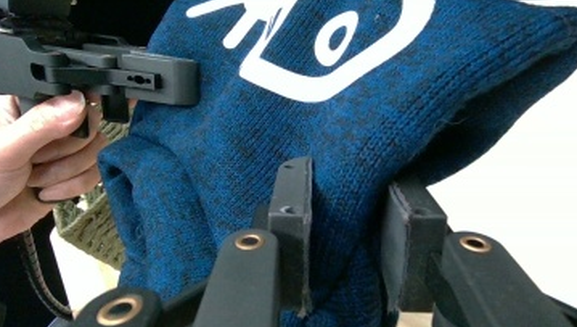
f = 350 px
Q1. What's the camera depth reading for point (298, 126)?
A1. 10.9 centimetres

Q2. Of point (81, 282) and point (341, 206), which sits deeper in the scene?
A2. point (81, 282)

Q3. What distance is point (532, 271) from the camera at?
A3. 22.1 centimetres

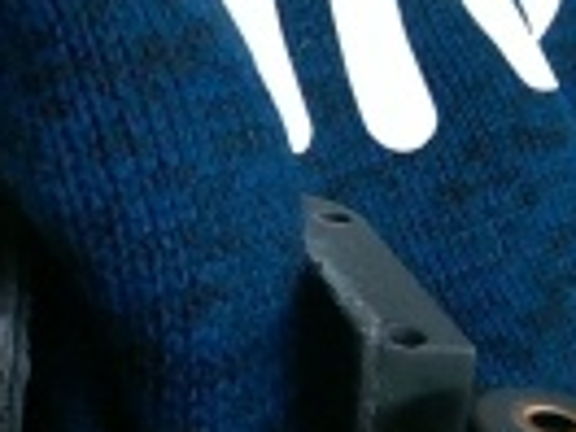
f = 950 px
Q4. What's the camera depth reading for point (37, 281)?
A4. 9.1 centimetres

Q5. Of point (150, 229) and point (451, 67), which sits deeper in the scene?
A5. point (451, 67)

Q6. What distance is point (499, 32) from the camera at?
A6. 17.0 centimetres

